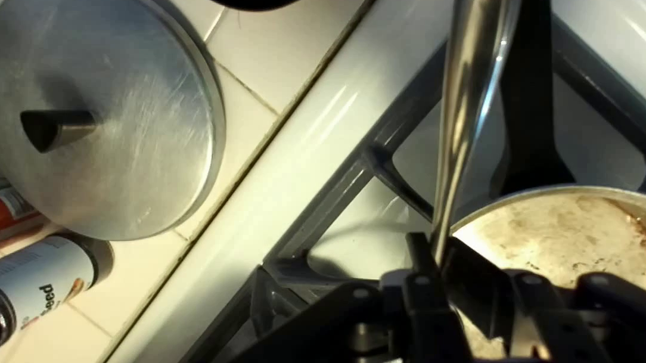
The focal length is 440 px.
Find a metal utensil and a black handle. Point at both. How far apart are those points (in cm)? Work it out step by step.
Metal utensil: at (486, 10), depth ≈ 10.7 cm
Black handle: at (55, 127), depth ≈ 23.0 cm
Gap in the image plane ≈ 19.2 cm
Depth gap = 23.0 - 10.7 = 12.3 cm
Distance = √(gap in the image plane² + depth gap²) = √(19.2² + 12.3²) = 22.8 cm
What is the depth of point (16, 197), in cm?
29.1
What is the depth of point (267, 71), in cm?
26.1
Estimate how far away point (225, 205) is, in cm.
30.1
